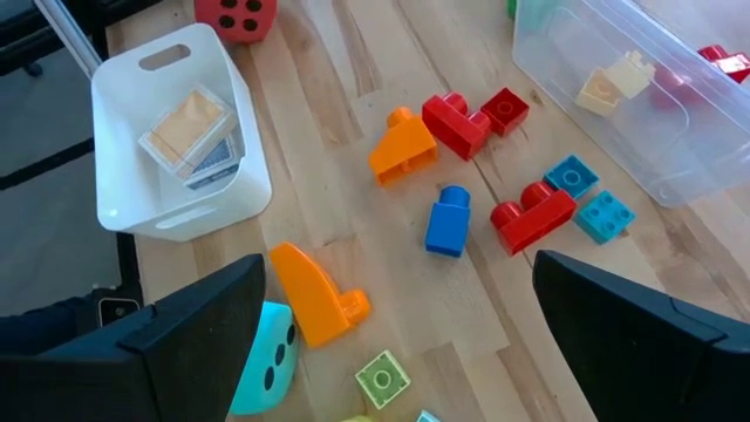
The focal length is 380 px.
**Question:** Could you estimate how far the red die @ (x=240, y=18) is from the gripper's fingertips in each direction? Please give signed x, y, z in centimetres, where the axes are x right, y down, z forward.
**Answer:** (-15.7, -23.2, 31.3)

